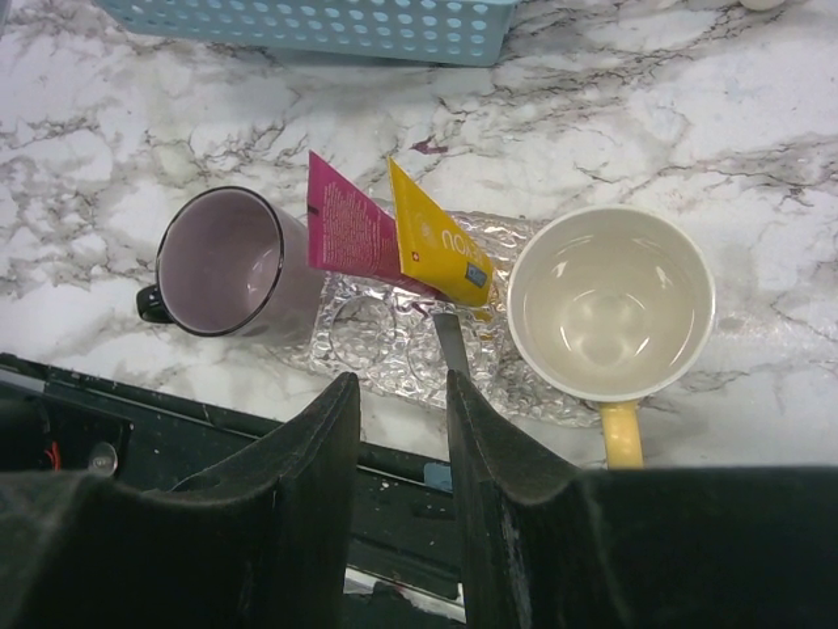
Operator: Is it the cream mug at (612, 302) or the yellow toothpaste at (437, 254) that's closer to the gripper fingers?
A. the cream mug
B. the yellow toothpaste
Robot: B
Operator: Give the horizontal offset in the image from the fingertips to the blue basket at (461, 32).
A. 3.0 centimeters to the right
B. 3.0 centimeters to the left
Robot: A
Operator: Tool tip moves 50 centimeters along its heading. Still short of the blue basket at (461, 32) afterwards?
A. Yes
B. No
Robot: B
